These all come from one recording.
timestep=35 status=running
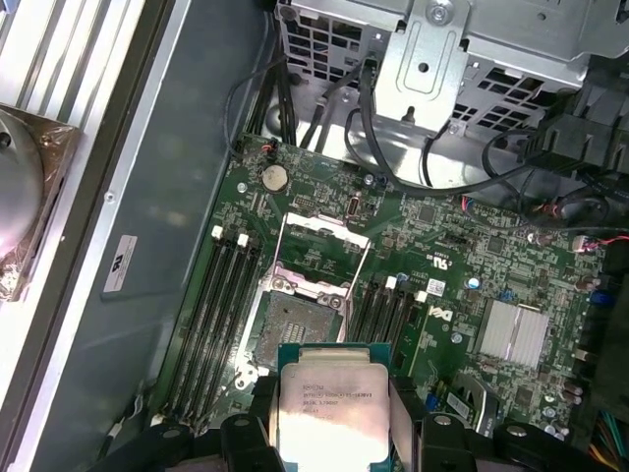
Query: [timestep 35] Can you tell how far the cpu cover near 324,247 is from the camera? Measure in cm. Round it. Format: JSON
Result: {"answer_cm": 31}
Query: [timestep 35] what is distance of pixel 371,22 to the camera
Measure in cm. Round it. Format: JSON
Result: {"answer_cm": 24}
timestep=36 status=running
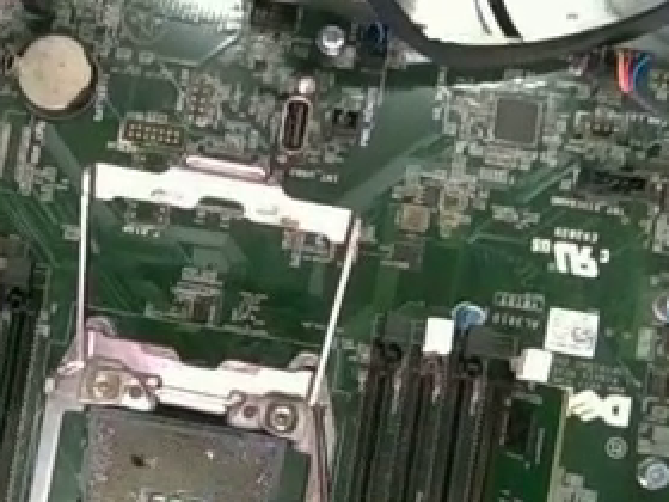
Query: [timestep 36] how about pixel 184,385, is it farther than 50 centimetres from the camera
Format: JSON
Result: {"answer": false}
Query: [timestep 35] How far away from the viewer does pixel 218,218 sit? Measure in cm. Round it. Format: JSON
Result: {"answer_cm": 31}
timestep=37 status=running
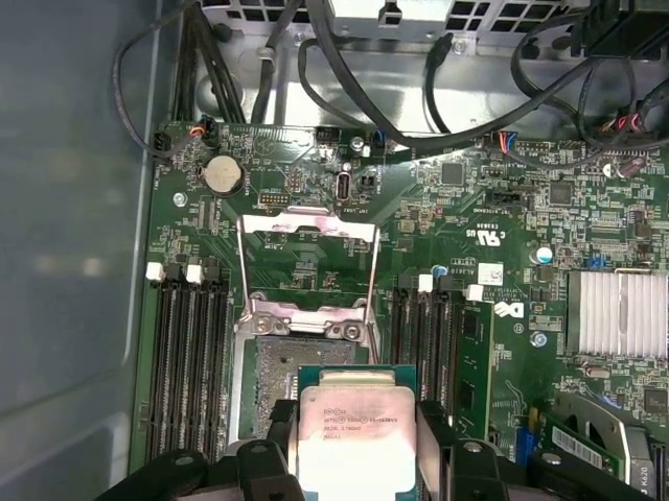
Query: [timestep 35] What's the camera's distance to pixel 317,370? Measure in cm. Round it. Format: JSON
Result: {"answer_cm": 15}
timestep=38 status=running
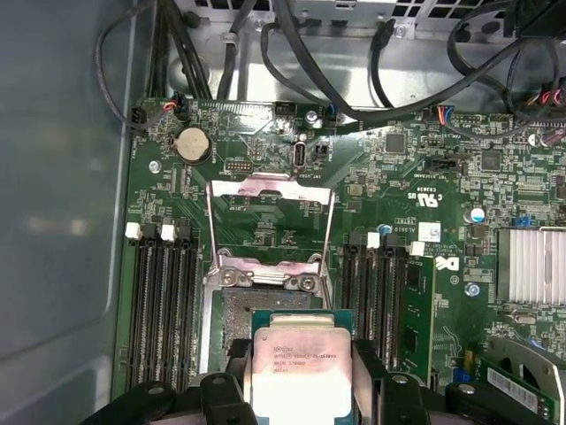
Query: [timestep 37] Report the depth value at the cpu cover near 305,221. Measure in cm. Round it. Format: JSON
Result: {"answer_cm": 22}
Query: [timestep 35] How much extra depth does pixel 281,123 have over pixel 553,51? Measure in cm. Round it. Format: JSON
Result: {"answer_cm": 9}
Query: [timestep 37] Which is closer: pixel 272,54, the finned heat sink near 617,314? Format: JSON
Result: {"answer": "finned heat sink near 617,314"}
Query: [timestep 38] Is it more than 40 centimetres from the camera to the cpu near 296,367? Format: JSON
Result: {"answer": false}
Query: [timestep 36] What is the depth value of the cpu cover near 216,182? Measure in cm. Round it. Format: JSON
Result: {"answer_cm": 25}
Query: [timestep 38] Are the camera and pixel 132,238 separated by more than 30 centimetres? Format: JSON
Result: {"answer": false}
